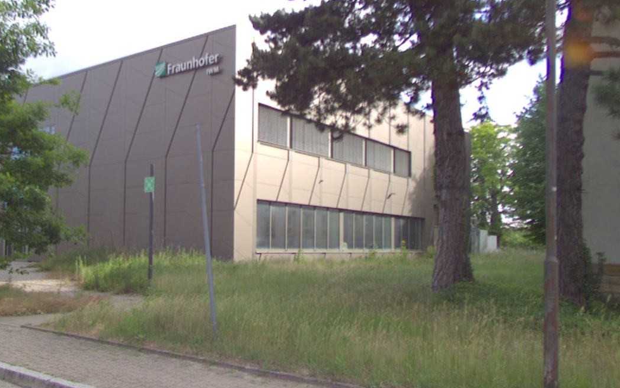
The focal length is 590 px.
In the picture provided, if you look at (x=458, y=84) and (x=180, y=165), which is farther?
(x=180, y=165)

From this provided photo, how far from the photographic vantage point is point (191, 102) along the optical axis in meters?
25.2

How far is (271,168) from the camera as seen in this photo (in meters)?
25.7

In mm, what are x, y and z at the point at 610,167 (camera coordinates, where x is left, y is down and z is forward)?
(-7700, -632, 17164)

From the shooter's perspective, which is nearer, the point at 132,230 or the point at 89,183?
the point at 132,230

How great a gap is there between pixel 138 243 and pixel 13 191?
15.7 m

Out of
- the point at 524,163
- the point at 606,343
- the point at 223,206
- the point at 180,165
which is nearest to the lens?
the point at 606,343

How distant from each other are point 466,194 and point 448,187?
462mm

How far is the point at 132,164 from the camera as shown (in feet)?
88.1

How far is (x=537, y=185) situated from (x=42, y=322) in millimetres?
46518

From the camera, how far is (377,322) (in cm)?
814

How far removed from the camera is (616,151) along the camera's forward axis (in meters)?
17.1

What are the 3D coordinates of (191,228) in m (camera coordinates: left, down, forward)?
(5.02, 1.39, 24.62)

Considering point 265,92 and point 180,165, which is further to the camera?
point 180,165

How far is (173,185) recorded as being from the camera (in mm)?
25345

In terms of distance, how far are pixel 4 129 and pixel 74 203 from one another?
1767cm

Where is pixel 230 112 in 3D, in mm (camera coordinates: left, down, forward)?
(3273, -3223, 24071)

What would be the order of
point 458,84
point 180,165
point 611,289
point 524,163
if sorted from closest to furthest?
1. point 458,84
2. point 611,289
3. point 180,165
4. point 524,163

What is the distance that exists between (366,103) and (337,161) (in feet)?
68.4

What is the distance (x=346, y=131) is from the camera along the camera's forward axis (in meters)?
11.1

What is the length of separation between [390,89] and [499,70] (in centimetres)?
165

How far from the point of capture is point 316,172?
96.2ft

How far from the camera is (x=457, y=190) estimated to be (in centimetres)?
1387
